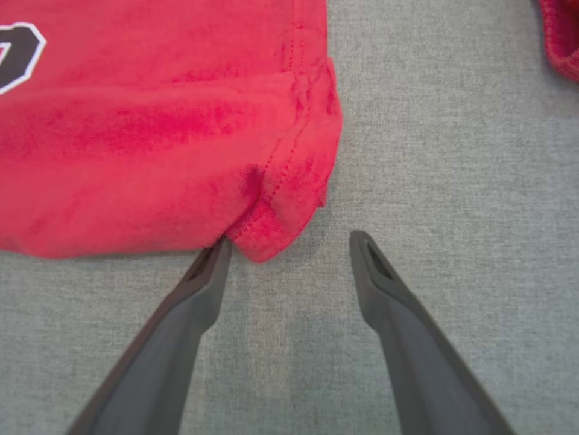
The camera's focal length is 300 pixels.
Find the depth of the garment at column 104, row 170. I need it in cm. Digits only.
Answer:
11.8
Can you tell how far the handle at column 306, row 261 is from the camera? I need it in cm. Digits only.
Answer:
Not in frame
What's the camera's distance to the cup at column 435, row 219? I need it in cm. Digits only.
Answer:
No cup in view
